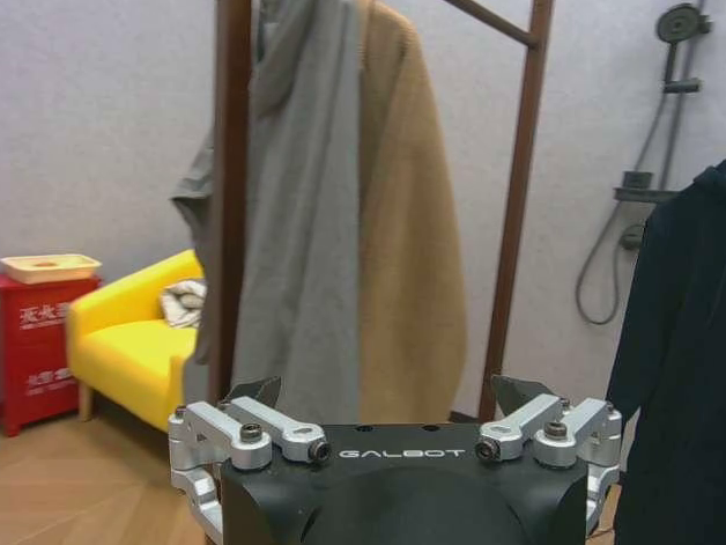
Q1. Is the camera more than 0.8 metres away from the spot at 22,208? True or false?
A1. true

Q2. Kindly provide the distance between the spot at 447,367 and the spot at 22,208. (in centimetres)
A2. That's roughly 191.5 centimetres.

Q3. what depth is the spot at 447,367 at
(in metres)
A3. 0.529 metres, roughly.

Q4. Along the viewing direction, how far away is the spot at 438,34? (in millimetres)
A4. It's about 2044 millimetres away.

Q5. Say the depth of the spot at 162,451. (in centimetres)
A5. It's 162.5 centimetres away.

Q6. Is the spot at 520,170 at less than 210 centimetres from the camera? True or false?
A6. true

